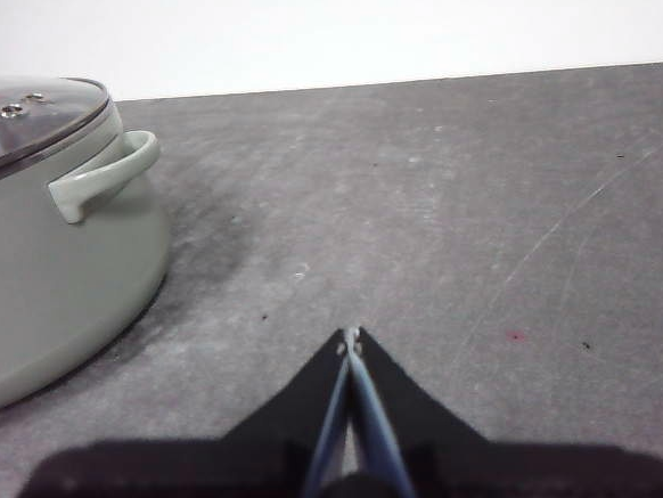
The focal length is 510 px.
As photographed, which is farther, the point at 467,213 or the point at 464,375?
the point at 467,213

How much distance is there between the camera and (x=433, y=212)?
0.42 meters

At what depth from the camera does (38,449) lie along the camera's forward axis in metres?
0.28

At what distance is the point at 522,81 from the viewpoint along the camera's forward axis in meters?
0.67

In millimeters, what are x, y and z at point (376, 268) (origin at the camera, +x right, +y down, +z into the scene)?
(33, 14, 373)

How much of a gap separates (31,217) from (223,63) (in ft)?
1.99

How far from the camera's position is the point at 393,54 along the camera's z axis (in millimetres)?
735

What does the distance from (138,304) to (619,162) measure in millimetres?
408

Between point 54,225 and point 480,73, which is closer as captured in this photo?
point 54,225

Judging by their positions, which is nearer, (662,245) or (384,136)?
(662,245)

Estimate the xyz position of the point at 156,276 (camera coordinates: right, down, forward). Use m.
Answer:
(-0.119, 0.019, 0.356)

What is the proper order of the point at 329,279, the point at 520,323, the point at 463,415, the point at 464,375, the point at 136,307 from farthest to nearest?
1. the point at 329,279
2. the point at 136,307
3. the point at 520,323
4. the point at 464,375
5. the point at 463,415

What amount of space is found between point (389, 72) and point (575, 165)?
0.38 m

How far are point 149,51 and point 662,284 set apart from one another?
2.594 feet

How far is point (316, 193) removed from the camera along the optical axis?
1.612 ft

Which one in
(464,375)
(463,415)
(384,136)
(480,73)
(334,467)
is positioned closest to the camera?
(334,467)

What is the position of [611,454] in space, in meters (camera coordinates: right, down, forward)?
(0.031, 0.023, 0.056)

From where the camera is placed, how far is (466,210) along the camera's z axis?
420 mm

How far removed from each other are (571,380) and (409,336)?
0.297 feet

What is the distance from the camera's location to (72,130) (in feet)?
0.95

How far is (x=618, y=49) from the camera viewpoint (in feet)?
2.15

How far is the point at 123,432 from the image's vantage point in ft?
0.96

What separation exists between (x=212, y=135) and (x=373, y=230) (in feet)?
1.13
